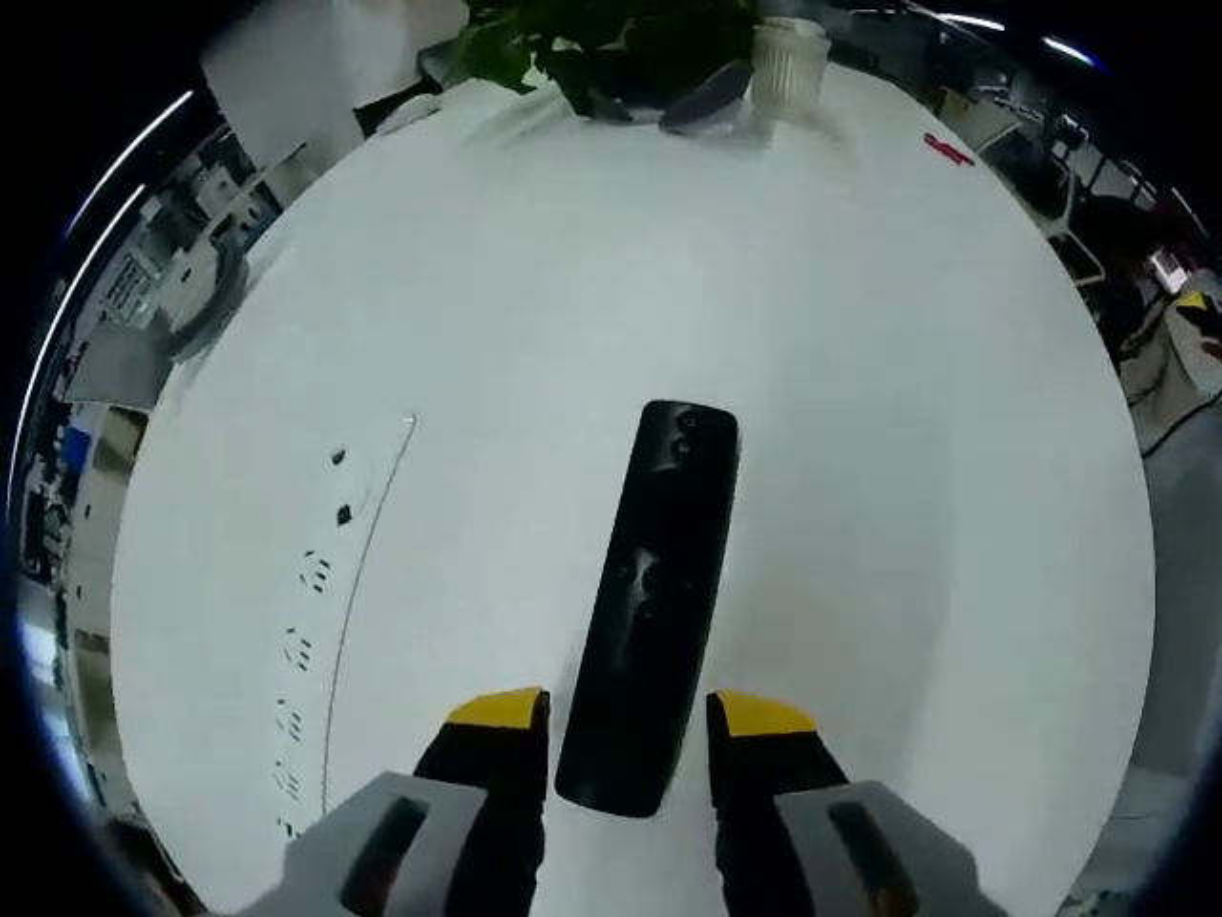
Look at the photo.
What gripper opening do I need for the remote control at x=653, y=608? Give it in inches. 1.6 inches.
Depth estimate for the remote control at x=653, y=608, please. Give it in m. 0.131 meters.
